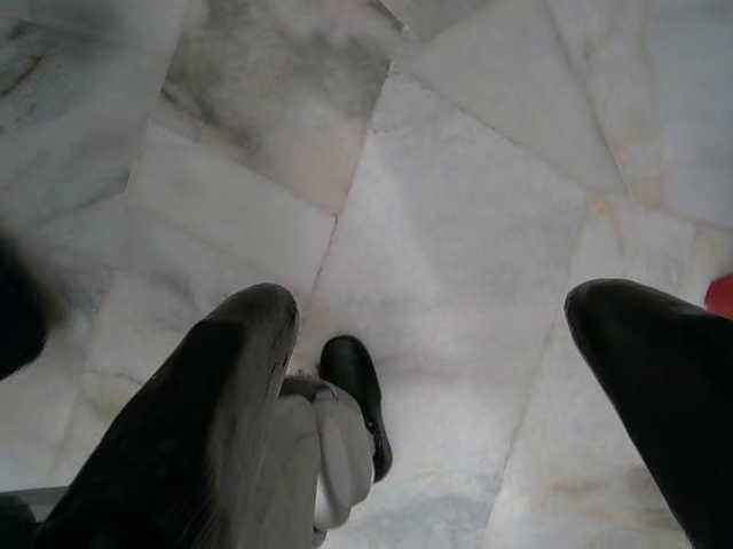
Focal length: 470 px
1. What's the z-distance of the spot at pixel (530, 94) from the camera?
58.6 cm
2. Is the gap between the camera and the spot at pixel (140, 269) smaller than 100 cm? Answer yes or no.
Yes
3. Find the distance between the spot at pixel (77, 307) and the camera.
59.4 cm
4. Find the distance between the spot at pixel (29, 208) and the camera.
58.7 cm
5. How far apart are the spot at pixel (140, 269) and the spot at pixel (339, 278) in real space, point to point?
25.8 cm
